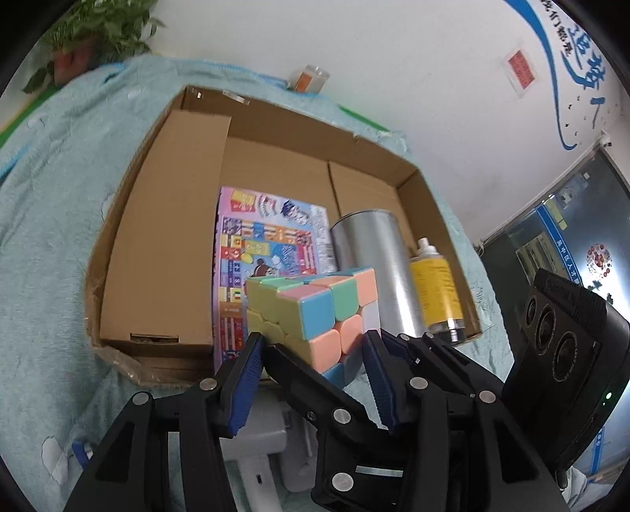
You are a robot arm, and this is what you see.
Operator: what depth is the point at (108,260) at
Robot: 0.126 meters
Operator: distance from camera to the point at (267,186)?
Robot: 0.317 meters
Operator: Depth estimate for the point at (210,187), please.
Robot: 0.192 meters
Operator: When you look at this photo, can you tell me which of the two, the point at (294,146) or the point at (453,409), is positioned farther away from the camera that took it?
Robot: the point at (294,146)
